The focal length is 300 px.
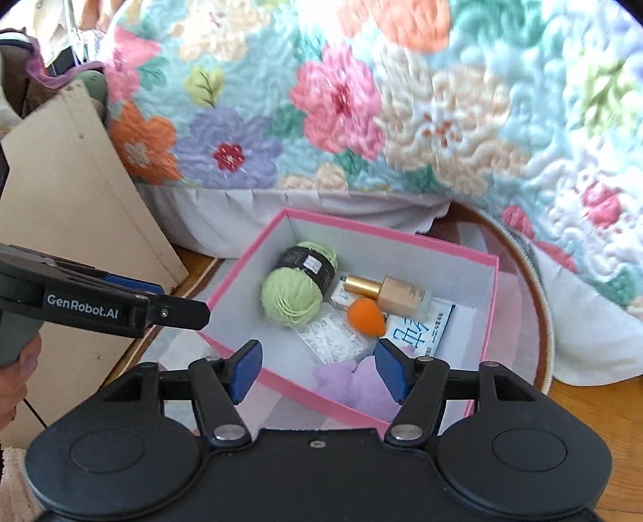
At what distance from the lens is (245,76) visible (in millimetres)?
316

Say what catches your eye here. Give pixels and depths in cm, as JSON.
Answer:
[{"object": "purple plush", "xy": [362, 382], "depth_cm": 29.0}, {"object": "beige panel", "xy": [72, 193], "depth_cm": 27.7}, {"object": "orange sponge", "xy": [366, 317], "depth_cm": 34.5}, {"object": "floral quilt", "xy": [362, 100], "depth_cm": 26.8}, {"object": "pink box", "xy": [488, 305], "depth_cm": 26.4}, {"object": "gold-capped bottle", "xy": [390, 295], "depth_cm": 34.6}]

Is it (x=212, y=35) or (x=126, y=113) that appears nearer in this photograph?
(x=212, y=35)

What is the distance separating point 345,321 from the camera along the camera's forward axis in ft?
1.203

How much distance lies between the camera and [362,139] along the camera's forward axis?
1.049ft

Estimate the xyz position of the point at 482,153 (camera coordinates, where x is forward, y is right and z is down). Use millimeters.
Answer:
(214, 142, -107)

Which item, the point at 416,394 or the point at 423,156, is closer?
the point at 416,394

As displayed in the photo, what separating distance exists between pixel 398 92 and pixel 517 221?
0.171 meters

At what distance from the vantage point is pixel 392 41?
0.178 metres

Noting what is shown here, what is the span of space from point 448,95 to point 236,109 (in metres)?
0.270

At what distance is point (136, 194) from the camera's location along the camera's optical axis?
36.7cm

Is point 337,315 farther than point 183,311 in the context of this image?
Yes

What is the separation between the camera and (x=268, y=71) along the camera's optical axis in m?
0.316

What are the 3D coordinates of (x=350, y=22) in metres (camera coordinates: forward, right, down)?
(0.200, 0.030, -0.237)

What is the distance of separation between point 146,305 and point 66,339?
1.114 ft

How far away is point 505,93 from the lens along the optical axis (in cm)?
15.5

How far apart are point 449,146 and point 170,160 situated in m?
0.383

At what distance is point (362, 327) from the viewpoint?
0.346 m
